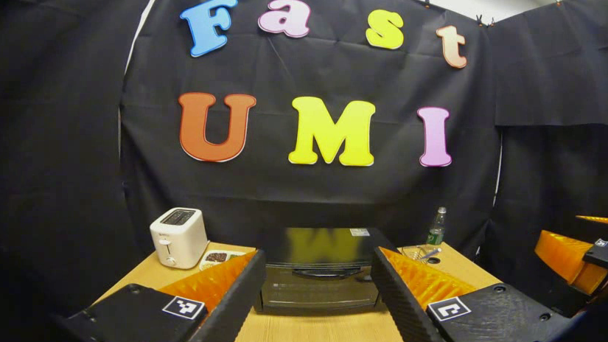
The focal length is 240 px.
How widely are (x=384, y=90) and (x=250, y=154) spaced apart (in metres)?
0.615

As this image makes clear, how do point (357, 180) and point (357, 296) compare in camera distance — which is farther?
point (357, 180)

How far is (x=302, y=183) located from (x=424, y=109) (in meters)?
0.623

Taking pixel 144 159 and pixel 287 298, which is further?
pixel 144 159

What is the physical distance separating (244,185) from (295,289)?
532 millimetres

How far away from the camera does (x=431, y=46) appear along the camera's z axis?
2.763ft

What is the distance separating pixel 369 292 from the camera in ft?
1.501

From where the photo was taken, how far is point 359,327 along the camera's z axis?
415 millimetres

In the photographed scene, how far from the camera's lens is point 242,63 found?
2.759 ft

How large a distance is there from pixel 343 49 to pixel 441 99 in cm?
50.8

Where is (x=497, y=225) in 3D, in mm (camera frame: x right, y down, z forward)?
(941, 336, 850)

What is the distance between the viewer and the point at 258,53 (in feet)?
2.751

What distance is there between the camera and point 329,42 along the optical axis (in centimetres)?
84.3

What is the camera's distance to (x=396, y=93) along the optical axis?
87.1 cm

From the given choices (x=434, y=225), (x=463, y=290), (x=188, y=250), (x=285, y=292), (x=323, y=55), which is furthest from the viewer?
(x=323, y=55)

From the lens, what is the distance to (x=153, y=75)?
791 mm

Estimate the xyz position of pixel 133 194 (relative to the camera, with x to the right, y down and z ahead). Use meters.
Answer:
(-0.754, 0.133, 0.833)

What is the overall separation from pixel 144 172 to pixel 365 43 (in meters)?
1.143

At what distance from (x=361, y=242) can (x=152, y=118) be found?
935 millimetres

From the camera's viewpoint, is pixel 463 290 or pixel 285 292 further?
pixel 285 292

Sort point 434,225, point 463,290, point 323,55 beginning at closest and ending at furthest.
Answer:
point 463,290, point 434,225, point 323,55

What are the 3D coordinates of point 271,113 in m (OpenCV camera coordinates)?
(-0.127, -0.246, 0.874)

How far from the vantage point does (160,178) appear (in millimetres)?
858
